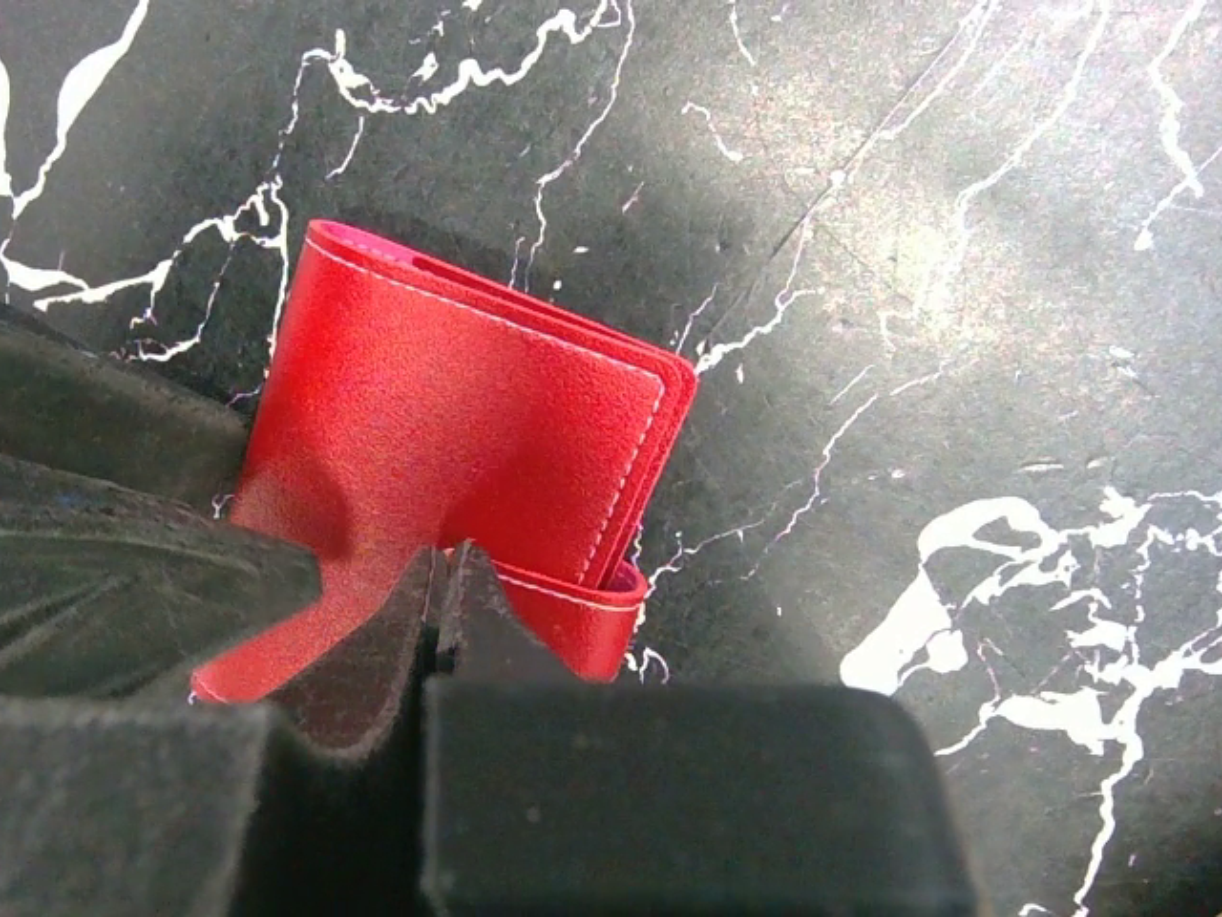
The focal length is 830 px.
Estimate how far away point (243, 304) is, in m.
0.170
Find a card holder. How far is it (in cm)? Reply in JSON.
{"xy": [470, 415], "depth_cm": 14.6}
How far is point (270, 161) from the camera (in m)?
0.161
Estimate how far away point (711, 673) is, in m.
0.166
